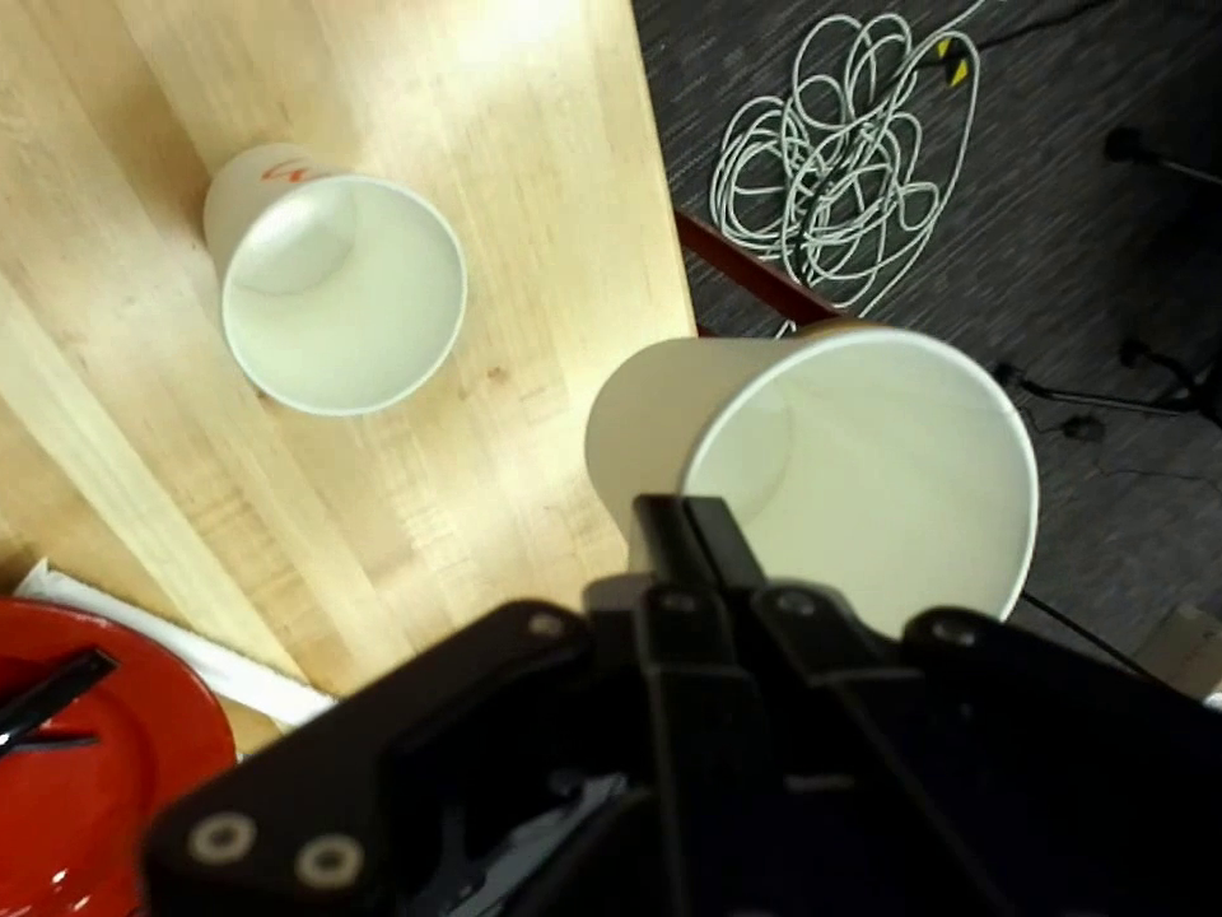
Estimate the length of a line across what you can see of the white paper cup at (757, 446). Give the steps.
True span ≈ 10.5 cm
Edge pixels: (593, 404), (1038, 518)
Apparent span = √((1038 − 593)² + (518 − 404)²) = 459 px
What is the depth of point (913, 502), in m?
0.218
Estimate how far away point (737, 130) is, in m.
1.688
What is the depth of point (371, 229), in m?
0.349
